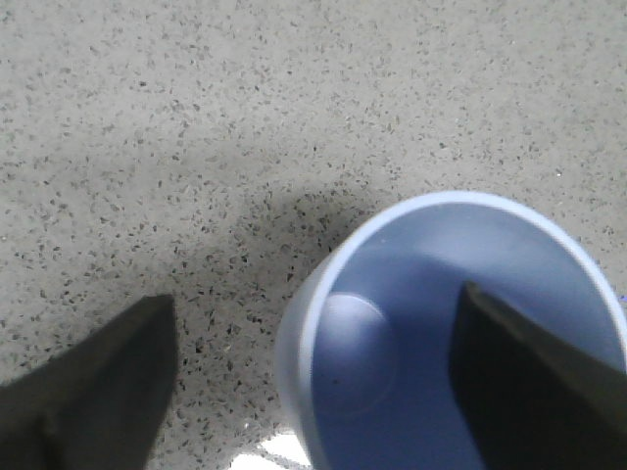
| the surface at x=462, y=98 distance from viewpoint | 246 millimeters. |
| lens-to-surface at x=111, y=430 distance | 79 millimeters. |
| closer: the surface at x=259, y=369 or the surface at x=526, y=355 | The surface at x=526, y=355. |
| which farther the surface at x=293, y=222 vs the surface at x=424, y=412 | The surface at x=293, y=222. |
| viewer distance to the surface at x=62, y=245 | 186 millimeters. |
